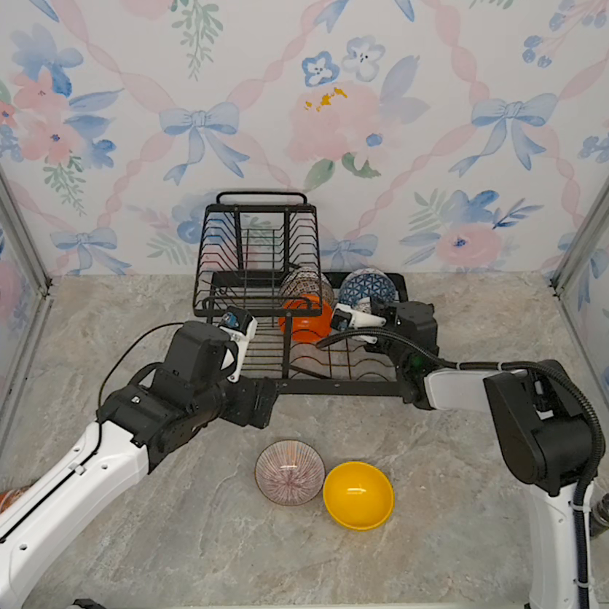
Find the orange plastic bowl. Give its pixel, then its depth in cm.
(303, 304), 83.7 cm
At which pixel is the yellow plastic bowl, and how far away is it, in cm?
(359, 494), 88.0 cm
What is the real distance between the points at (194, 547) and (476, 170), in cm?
86.1
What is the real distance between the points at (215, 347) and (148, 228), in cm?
63.7
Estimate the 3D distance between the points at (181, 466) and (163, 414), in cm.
42.5
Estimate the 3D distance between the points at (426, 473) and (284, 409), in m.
0.275
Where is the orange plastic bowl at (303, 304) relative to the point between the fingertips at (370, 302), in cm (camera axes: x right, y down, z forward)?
-14.4, 1.7, -22.3
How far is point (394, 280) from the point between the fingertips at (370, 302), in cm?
9.3
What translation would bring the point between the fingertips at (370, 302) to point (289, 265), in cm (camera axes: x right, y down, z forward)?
-15.5, -8.2, 7.2
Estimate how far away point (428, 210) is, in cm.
113.4
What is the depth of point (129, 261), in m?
1.233
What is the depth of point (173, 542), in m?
0.868
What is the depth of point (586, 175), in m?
1.062
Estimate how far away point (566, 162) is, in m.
1.043
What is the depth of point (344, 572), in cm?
83.9
